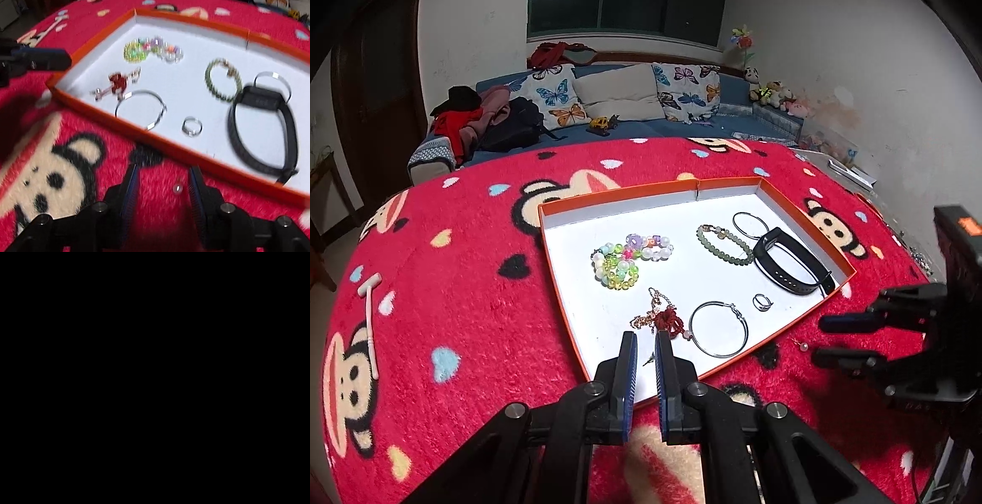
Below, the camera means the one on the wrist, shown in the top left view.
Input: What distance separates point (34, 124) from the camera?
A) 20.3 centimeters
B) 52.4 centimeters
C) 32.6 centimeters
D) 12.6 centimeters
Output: A
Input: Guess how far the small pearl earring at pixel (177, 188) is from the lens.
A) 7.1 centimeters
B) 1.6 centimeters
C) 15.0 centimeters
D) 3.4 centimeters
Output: C
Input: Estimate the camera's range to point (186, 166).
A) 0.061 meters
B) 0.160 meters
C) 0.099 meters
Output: B
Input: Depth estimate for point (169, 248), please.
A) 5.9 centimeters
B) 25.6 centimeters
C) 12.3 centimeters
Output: C
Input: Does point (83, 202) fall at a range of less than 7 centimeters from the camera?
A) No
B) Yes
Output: A
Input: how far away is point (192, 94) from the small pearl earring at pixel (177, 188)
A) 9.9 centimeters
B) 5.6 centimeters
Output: A
